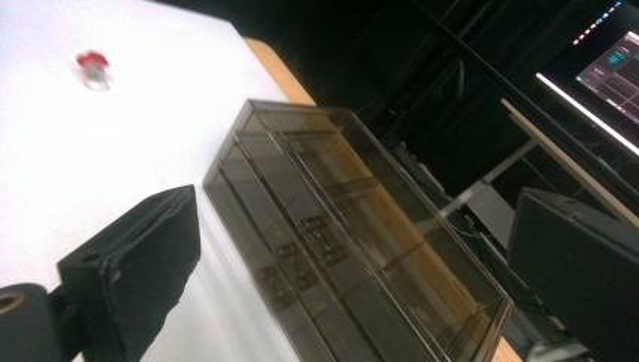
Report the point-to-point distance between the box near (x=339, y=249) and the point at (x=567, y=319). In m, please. 0.143
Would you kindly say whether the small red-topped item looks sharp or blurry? Slightly blurry
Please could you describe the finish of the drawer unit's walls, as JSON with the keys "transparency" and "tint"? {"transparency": "see-through", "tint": "smoky grey-brown"}
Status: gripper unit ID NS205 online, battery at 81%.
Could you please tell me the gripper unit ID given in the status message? The gripper unit ID is NS205.
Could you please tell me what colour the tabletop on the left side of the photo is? White
